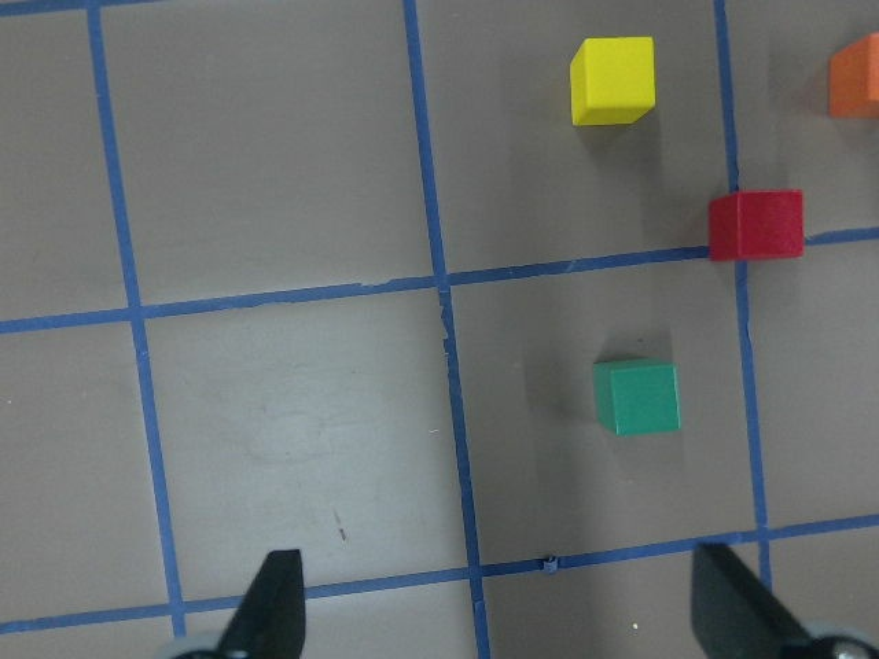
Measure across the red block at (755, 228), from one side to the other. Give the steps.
True size ≈ 4.8 cm
Edge pixels: (754, 190), (757, 258)
Apparent size = √((757 − 754)² + (258 − 190)²) = 68 px
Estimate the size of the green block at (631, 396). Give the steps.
True size ≈ 6.1 cm
Edge pixels: (595, 400), (677, 393)
Apparent size = √((677 − 595)² + (400 − 393)²) = 82 px
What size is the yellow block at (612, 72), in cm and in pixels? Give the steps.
True size ≈ 6.1 cm
Edge pixels: (612, 37), (612, 124)
Apparent size = 124 − 37 = 87 px
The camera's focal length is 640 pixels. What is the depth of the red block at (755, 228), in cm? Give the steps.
Depth = focal length × true size / apparent size = 640 × 4.8 / 68 = 45.2 cm
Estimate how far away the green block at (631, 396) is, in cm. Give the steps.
Depth = focal length × true size / apparent size = 640 × 6.1 / 82 = 47.6 cm
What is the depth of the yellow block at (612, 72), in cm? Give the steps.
Depth = focal length × true size / apparent size = 640 × 6.1 / 87 = 44.9 cm
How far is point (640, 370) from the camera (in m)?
0.46
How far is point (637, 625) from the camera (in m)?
0.52
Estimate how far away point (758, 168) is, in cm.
50.8
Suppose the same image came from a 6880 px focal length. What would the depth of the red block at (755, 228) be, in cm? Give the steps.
Depth = focal length × true size / apparent size = 6880 × 4.8 / 68 = 485.6 cm
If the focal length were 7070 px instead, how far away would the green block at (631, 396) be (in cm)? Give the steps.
Depth = focal length × true size / apparent size = 7070 × 6.1 / 82 = 525.9 cm
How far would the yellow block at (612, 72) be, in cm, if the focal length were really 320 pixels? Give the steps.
Depth = focal length × true size / apparent size = 320 × 6.1 / 87 = 22.4 cm
